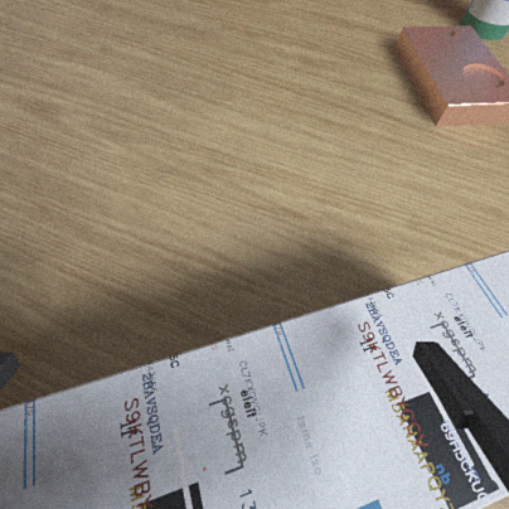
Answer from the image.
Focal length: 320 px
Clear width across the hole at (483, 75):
35 mm
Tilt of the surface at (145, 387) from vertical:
90°
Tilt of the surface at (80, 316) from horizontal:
0°
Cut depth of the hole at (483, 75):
3 mm
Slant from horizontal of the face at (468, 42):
0°
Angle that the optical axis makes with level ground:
62°
